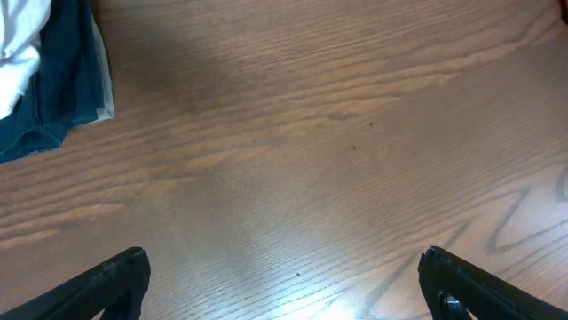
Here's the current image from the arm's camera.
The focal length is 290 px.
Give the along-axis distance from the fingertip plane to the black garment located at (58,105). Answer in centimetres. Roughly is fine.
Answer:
16
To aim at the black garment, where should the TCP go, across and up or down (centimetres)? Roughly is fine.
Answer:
19 to the left; 1 up
